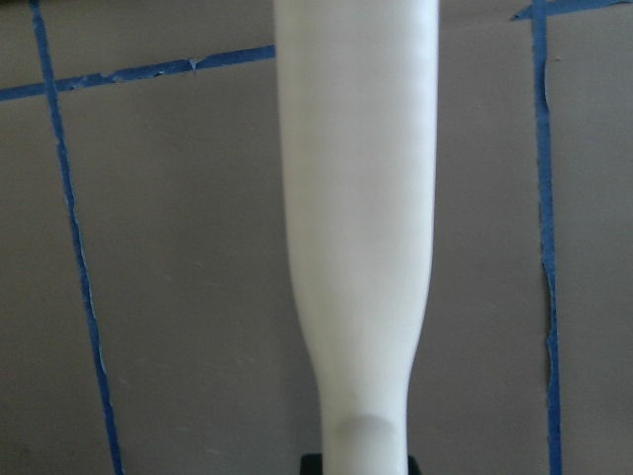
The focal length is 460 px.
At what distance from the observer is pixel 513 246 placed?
0.370 meters

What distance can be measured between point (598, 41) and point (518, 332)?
23.4 cm

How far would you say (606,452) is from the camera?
38.7cm

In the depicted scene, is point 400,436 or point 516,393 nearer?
point 400,436

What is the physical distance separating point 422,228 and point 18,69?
0.421 m

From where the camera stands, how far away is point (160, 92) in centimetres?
38.2

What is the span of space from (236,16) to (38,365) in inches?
14.45

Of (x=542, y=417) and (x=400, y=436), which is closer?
(x=400, y=436)

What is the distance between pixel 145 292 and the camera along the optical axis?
16.17 inches

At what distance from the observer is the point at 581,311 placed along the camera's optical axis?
37.2 cm

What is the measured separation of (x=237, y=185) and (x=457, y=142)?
7.19 inches

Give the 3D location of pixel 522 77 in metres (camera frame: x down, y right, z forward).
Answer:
(-0.121, 0.157, 0.349)

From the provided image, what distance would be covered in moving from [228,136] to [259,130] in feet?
0.087

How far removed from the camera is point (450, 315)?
385 mm

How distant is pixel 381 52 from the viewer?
10.1 centimetres

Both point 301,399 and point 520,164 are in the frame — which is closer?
point 520,164

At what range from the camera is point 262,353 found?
16.06 inches

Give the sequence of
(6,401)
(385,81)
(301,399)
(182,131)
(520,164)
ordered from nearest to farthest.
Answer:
(385,81)
(520,164)
(182,131)
(301,399)
(6,401)

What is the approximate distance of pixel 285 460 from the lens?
421mm

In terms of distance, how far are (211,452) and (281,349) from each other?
0.408 feet

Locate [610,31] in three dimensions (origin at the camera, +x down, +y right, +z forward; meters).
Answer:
(-0.152, 0.218, 0.338)

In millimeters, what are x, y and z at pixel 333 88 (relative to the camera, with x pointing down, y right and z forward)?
(-33, 4, 103)

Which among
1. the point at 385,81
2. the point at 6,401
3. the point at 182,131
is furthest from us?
the point at 6,401
